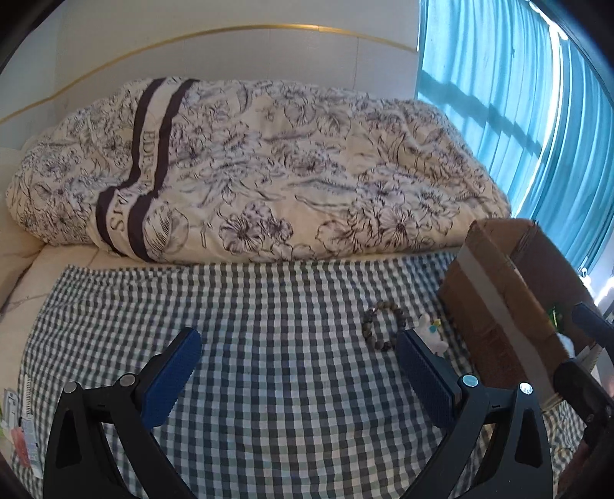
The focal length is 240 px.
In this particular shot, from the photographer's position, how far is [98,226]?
1.076ft

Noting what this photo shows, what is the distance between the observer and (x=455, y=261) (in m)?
0.292

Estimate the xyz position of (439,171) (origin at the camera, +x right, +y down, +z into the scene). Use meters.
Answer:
(0.331, -0.213, 0.447)

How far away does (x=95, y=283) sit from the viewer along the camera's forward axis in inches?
13.03

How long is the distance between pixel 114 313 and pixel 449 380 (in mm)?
428

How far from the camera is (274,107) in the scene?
1.770 ft

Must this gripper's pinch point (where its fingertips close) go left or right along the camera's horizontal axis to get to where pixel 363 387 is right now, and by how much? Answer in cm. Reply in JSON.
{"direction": "right", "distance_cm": 8.0}

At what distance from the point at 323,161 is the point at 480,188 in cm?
38.7

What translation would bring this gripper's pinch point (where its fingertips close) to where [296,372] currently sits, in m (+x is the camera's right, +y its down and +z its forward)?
(-0.001, 0.098, 0.135)

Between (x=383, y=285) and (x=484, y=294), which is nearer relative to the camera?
(x=484, y=294)

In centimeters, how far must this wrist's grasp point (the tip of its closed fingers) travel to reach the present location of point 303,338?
18.5

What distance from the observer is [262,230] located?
1.223 feet

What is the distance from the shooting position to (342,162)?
48.8 cm

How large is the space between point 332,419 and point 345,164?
48.1cm

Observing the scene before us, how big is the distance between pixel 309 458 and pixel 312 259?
297 mm

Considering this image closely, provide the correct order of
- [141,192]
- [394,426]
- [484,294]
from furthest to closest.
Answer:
1. [141,192]
2. [484,294]
3. [394,426]

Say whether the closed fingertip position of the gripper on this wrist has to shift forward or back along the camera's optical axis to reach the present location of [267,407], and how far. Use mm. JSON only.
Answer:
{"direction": "forward", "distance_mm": 98}

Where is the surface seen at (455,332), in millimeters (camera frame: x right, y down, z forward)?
(248, 108, 299)

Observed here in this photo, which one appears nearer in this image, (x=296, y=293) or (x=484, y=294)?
(x=484, y=294)

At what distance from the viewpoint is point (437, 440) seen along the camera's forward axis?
0.184 meters

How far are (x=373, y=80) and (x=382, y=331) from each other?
43.93 inches

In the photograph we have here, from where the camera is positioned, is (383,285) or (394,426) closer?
(394,426)

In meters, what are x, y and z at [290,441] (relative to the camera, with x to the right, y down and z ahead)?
(-0.007, 0.189, 0.199)

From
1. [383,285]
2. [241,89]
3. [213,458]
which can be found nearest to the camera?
[213,458]

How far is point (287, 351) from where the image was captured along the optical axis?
0.943 ft

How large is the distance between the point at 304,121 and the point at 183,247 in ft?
1.418

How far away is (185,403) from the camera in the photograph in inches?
8.75
